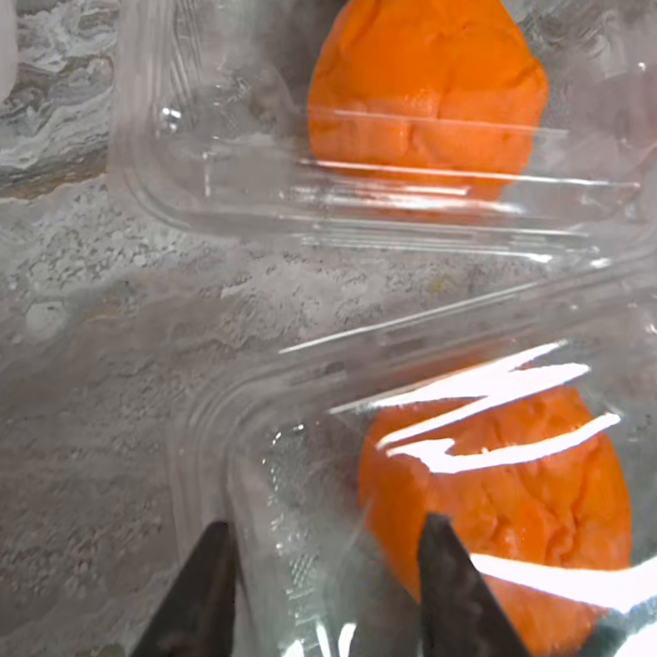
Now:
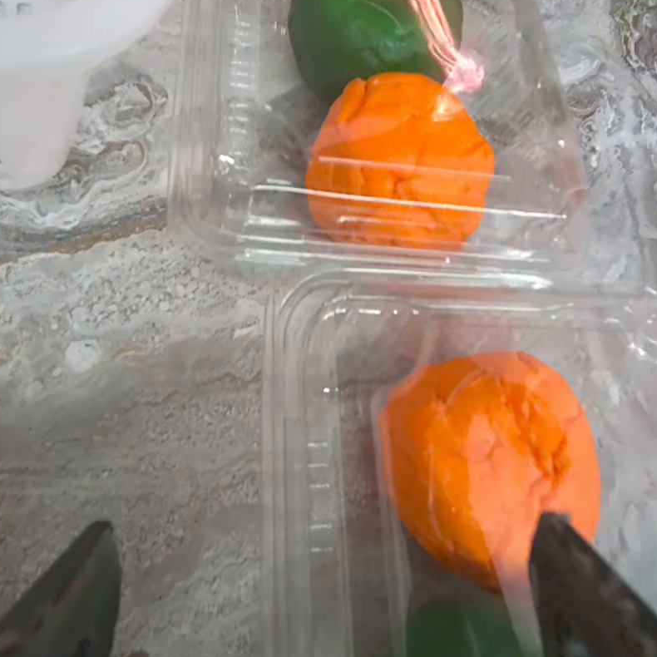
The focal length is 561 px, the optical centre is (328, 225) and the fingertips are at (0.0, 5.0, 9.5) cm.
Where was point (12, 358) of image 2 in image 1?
out of view
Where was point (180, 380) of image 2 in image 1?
[158, 348]
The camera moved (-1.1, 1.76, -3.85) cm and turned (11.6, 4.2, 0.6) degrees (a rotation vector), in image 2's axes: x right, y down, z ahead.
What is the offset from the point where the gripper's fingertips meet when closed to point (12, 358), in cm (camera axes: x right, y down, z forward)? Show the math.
In image 1: out of view, so can't triangulate
Estimated depth ≈ 17.8 cm
Right of the camera ≈ -10.0 cm
Down from the camera ≈ 3.9 cm
Offset = (right, down, depth) - fingertips = (-10.0, 3.9, 17.8) - (0.0, 5.0, 9.5) = (-10.0, -1.1, 8.3) cm
Between the fingers? no
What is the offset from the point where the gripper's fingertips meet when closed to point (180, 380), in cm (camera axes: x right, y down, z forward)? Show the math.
In image 1: (158, 348)
Lens distortion: small
Without the rotation = (158, 348) rotated by (-11.6, -4.2, -0.6) degrees = (100, 482)
Shift in y = 482 - 380 = 102 px
Pixels from centre = 482 - 225 = 257 px
Depth = (focal length × move down - pixels from centre × move ahead) / shift = (561 × 1.76 - 257 × (-3.85)) / 102 = (987.36 - (-989.45)) / 102 = 1976.81 / 102 = 19.4 cm
Right of the camera ≈ -5.1 cm
Down from the camera ≈ 5.0 cm
Offset = (right, down, depth) - fingertips = (-5.1, 5.0, 19.4) - (0.0, 5.0, 9.5) = (-5.1, 0.0, 9.9) cm
Between the fingers? no
